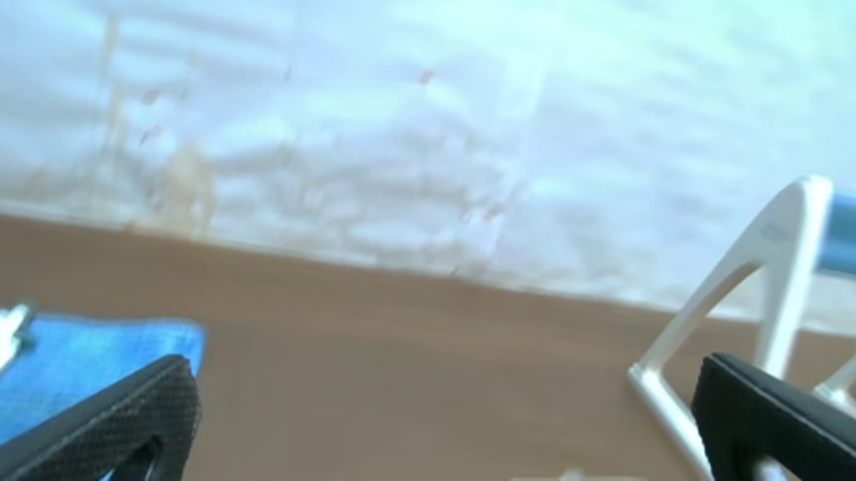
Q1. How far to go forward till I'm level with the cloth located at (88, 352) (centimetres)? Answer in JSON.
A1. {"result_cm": 22.1}

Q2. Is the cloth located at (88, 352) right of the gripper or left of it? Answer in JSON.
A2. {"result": "left"}

